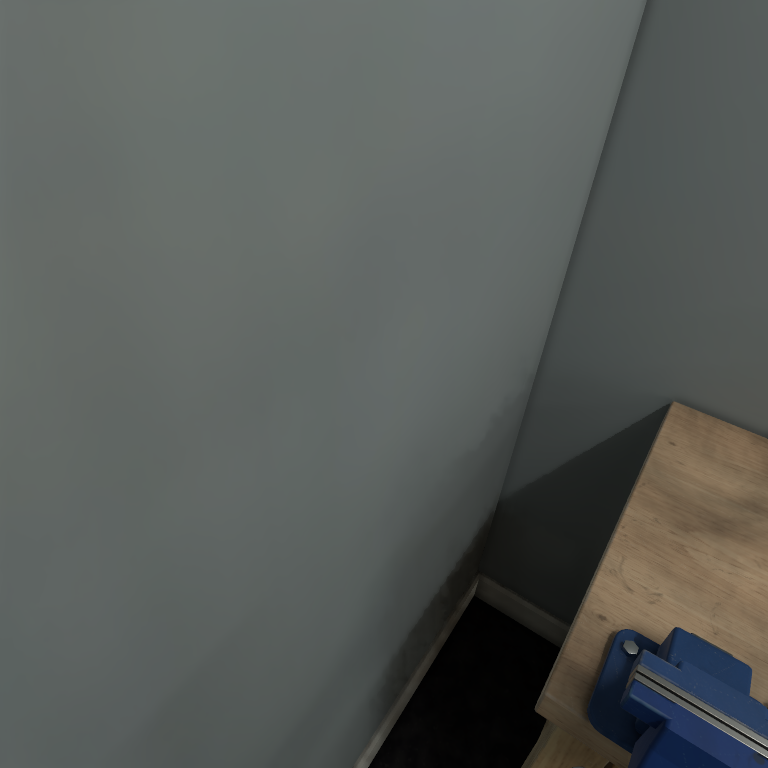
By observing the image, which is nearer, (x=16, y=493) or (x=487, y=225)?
(x=16, y=493)

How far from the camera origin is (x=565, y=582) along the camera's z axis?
1465mm

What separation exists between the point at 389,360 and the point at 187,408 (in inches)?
9.73

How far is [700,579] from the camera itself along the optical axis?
0.764 m

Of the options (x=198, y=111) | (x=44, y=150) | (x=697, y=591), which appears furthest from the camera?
(x=697, y=591)

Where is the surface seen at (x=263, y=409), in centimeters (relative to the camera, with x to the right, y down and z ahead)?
(-8.4, 1.8, 40.6)

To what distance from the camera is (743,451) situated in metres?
0.957

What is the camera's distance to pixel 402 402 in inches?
24.60

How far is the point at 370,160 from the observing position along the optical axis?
0.393 metres

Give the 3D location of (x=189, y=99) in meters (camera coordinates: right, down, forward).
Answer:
(-0.086, -0.126, 0.257)

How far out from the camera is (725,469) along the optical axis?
92.3 centimetres

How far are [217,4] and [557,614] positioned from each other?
160.3 cm

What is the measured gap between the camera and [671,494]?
2.871 ft

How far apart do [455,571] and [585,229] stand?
802 millimetres

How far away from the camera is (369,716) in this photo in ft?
3.881

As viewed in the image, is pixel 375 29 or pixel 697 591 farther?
pixel 697 591

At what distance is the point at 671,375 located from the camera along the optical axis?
103.0 centimetres

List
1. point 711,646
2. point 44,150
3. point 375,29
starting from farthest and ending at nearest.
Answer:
1. point 711,646
2. point 375,29
3. point 44,150

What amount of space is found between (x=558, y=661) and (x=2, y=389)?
25.30 inches

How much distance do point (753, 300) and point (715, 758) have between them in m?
0.668

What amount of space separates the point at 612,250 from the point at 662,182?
0.131 meters

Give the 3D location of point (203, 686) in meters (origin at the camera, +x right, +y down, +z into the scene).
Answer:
(-0.155, 0.261, 0.501)

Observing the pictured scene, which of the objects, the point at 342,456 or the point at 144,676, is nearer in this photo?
the point at 144,676
